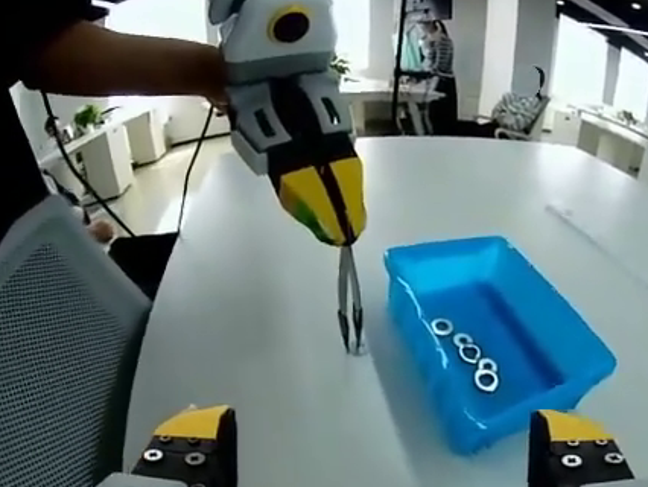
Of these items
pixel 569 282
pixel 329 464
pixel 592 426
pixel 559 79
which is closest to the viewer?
pixel 592 426

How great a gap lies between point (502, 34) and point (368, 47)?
176.6 cm

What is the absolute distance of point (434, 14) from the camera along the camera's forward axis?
1.472 metres

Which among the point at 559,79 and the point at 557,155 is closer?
the point at 557,155

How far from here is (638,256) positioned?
0.307 m

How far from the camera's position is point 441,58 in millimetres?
2014

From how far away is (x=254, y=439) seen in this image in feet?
0.592

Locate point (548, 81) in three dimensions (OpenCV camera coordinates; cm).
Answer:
(285.9, -231.2, 315.7)

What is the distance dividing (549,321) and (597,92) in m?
5.748

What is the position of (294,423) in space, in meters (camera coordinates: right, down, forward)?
(-0.024, 0.117, 0.189)

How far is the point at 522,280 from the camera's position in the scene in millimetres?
237

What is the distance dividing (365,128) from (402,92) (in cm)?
90.8

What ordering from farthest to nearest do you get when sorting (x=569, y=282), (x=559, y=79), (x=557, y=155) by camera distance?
(x=559, y=79) → (x=557, y=155) → (x=569, y=282)

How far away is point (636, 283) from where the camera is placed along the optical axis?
0.259 meters

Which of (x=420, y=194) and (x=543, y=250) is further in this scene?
(x=420, y=194)

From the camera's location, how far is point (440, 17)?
57.14 inches

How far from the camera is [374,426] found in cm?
18.2

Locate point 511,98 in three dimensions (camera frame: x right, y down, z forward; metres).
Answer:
(1.332, -1.133, 1.927)

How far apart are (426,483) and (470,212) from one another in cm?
37.6

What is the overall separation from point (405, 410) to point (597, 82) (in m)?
5.893

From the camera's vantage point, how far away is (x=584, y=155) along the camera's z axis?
2.601 feet

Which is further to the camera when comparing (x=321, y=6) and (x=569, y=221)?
(x=569, y=221)

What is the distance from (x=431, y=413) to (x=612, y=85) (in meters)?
6.183
